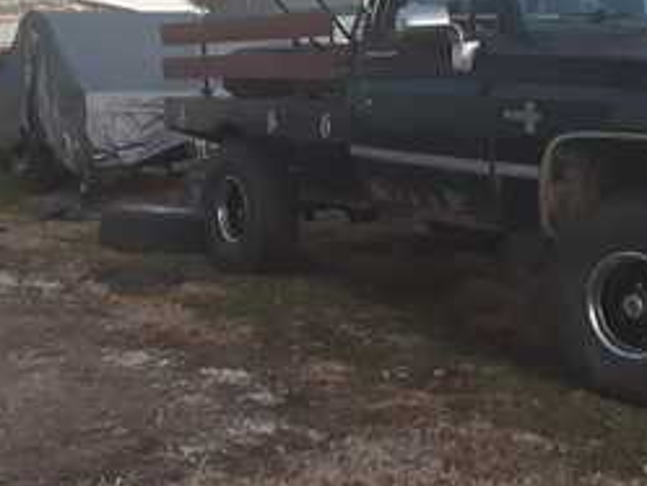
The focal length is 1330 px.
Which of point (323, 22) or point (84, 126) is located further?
point (84, 126)

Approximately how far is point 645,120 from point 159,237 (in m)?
5.08

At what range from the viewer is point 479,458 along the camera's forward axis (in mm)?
4908

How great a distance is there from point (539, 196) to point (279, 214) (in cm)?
275

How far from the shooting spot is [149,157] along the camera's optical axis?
40.6 ft

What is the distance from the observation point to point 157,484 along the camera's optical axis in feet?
15.5

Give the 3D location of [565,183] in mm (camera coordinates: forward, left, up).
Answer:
(5820, -1071, 264)

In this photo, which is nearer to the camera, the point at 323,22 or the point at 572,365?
the point at 572,365

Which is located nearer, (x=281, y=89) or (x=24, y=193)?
(x=281, y=89)

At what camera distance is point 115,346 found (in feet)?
22.3

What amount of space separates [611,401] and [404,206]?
192 cm

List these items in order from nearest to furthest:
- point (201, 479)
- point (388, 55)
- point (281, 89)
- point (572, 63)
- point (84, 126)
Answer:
1. point (201, 479)
2. point (572, 63)
3. point (388, 55)
4. point (281, 89)
5. point (84, 126)

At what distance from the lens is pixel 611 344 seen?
5517 mm

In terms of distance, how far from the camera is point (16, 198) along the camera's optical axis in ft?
44.6

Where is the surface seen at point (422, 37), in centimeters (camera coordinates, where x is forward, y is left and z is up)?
(654, -49, 102)

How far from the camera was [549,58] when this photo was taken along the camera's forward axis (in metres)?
5.75

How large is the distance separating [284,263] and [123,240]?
1777 millimetres

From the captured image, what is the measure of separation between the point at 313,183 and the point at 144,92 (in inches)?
193

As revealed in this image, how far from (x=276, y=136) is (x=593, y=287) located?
3144mm

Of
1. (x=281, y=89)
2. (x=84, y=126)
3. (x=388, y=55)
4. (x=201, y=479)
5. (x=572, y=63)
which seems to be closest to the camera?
(x=201, y=479)

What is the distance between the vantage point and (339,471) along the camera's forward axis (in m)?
4.80

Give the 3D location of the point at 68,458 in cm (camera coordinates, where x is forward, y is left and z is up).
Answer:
(507, 94, -80)

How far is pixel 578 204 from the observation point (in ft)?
19.1
